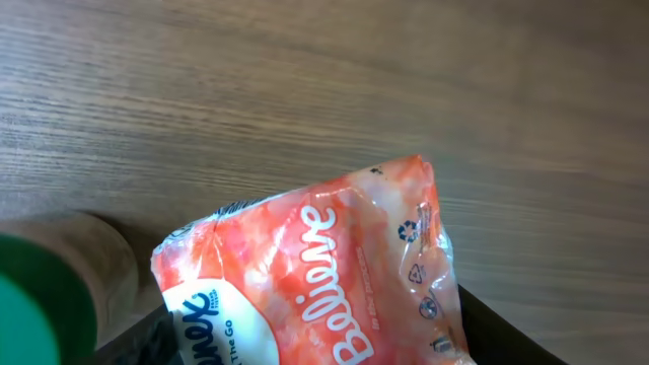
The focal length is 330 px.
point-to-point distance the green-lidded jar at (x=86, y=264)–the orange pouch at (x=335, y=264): 4 inches
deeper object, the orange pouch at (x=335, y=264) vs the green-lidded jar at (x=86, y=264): the green-lidded jar
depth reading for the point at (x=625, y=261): 11 inches
